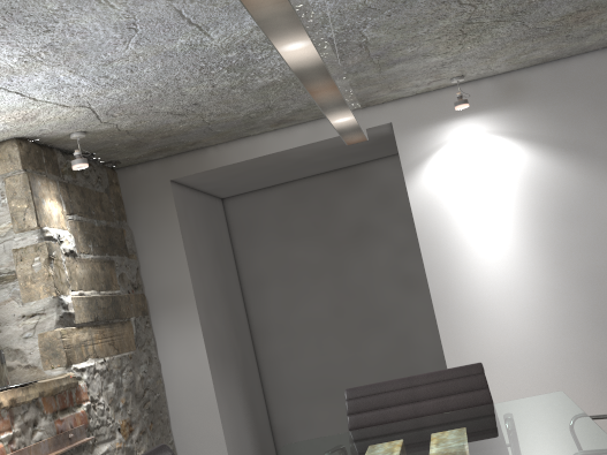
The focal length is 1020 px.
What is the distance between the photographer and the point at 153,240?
19.0ft

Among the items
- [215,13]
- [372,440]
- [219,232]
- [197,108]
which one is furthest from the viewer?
[219,232]

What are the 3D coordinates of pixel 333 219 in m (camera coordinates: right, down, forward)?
(0.20, -0.05, 7.04)

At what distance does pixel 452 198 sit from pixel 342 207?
155 centimetres

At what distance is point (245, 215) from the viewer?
281 inches

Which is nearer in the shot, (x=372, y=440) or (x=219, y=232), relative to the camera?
(x=372, y=440)

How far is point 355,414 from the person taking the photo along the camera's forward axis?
3421mm

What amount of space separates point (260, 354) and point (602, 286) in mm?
2539

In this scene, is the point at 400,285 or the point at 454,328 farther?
the point at 400,285

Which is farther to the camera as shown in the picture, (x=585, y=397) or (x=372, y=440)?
(x=585, y=397)

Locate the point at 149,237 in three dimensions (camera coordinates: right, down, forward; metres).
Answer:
(-0.88, 0.06, 5.81)

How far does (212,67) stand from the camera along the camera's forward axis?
4080mm

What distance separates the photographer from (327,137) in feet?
18.7

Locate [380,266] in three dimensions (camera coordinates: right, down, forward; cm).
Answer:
(52, 27, 698)

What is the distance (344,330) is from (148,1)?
418 centimetres

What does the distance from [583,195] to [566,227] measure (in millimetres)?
193

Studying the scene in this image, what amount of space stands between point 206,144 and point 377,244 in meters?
1.74

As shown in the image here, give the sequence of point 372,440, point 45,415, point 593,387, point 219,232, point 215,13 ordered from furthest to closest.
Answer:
1. point 219,232
2. point 593,387
3. point 45,415
4. point 215,13
5. point 372,440

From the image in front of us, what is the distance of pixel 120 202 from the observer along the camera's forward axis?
5.73m

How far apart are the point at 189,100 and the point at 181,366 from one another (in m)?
1.81

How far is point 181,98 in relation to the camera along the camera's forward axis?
448cm

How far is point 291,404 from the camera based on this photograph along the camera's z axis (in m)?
7.02

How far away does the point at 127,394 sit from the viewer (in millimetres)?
5071
